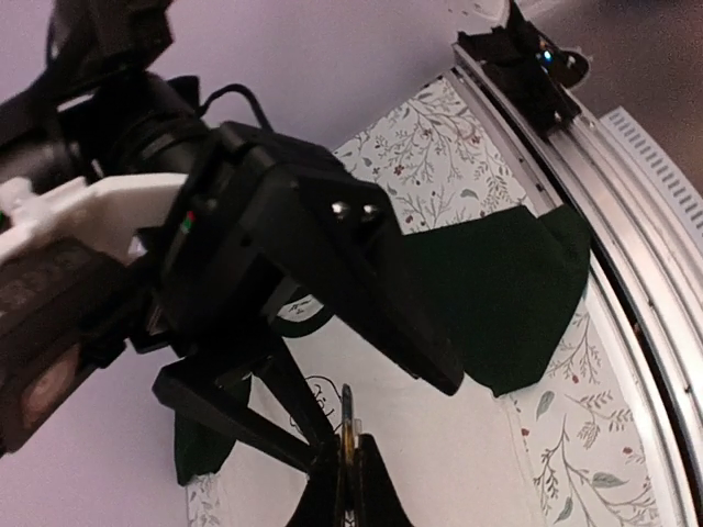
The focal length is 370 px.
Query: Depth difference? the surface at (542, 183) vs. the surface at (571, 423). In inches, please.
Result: 5.0 in, approximately.
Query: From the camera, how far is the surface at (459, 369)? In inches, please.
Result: It's about 4.5 in away.
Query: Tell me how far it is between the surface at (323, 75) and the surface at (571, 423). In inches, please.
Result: Straight line: 25.7 in.
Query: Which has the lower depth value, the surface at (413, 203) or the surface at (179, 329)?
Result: The surface at (179, 329) is nearer.
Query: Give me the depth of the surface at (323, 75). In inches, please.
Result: It's roughly 24.9 in from the lens.
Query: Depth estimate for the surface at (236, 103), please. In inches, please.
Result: 25.7 in, roughly.
